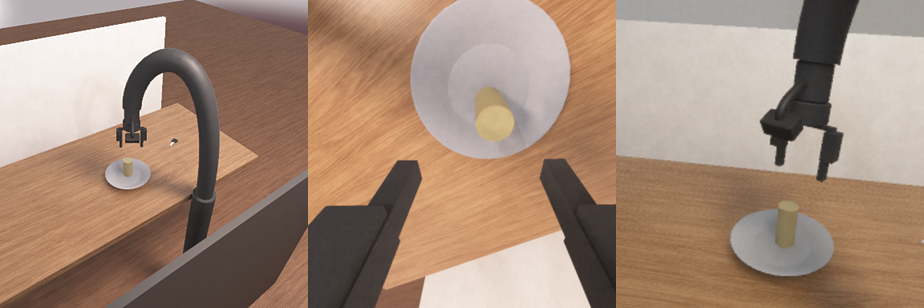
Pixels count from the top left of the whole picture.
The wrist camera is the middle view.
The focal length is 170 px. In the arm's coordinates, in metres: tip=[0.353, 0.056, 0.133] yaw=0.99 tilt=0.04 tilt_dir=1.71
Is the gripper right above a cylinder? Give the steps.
Cylinder: pixel (493, 114)
Spot straight below the gripper: (477, 120)
Error right in the image: about 0.014 m
Error up in the image: about 0.004 m
Image right, in the arm's axes = (cos(yaw), sin(yaw)) = (cos(0.99), sin(0.99)) = (0.549, 0.836)
Image up, in the arm's axes = (-sin(yaw), cos(yaw)) = (-0.836, 0.549)
Move = error right * image right + error up * image up = 0.014 * (0.549, 0.836) + 0.004 * (-0.836, 0.549) = (0.004, 0.014) m
Goal = tip + move = (0.353, 0.056) + (0.004, 0.014) = (0.357, 0.070) m
Length of the move = sqrt(0.004^2 + 0.014^2) = 0.015 m
Lined up (within 0.02 m)? 0.015 < 0.02, so yes
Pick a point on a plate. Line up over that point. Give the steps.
Plate: pixel (492, 57)
Spot straight below the gripper: (477, 120)
Error right in the image: about 0.019 m
Error up in the image: about 0.045 m
Image right, in the arm's axes = (cos(yaw), sin(yaw)) = (cos(0.99), sin(0.99)) = (0.549, 0.836)
Image up, in the arm's axes = (-sin(yaw), cos(yaw)) = (-0.836, 0.549)
Move = error right * image right + error up * image up = 0.019 * (0.549, 0.836) + 0.045 * (-0.836, 0.549) = (-0.027, 0.041) m
Goal = tip + move = (0.353, 0.056) + (-0.027, 0.041) = (0.326, 0.097) m
Length of the move = sqrt((-0.027)^2 + 0.041^2) = 0.049 m
Lined up to begin with (within 0.02 m)? 0.049 >= 0.02, so no
